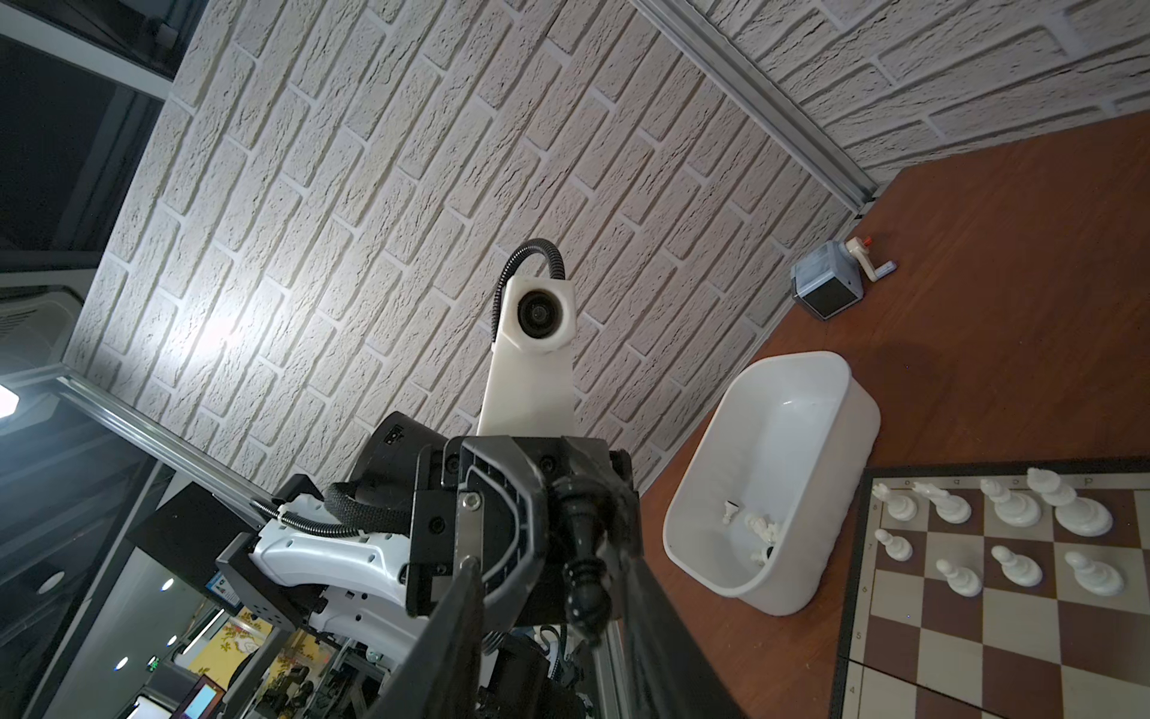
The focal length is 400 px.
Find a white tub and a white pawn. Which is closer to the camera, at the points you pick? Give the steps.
White tub: pixel (788, 440), depth: about 47.0 cm
White pawn: pixel (964, 580), depth: about 25.3 cm
Depths: 25.3 < 47.0
Answer: white pawn
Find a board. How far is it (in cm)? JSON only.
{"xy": [1016, 652], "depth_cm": 22.4}
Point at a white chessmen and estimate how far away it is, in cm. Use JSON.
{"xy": [1016, 507], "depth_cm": 24.9}
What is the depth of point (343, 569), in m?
0.327
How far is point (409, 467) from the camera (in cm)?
24.3
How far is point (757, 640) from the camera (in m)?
0.368
